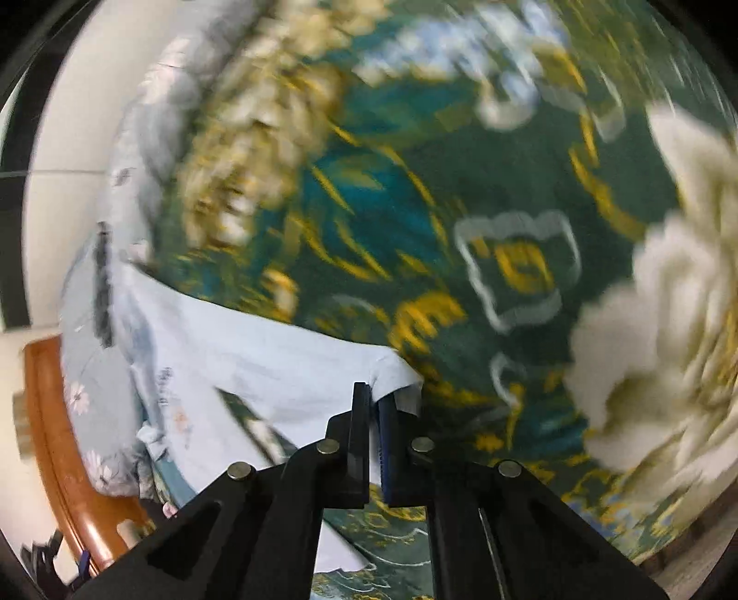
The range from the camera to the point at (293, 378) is 185 mm.
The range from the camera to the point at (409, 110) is 127 mm.
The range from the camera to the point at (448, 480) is 62 mm.
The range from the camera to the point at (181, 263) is 265 mm.
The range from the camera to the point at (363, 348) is 158 mm.
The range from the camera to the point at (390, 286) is 147 mm.
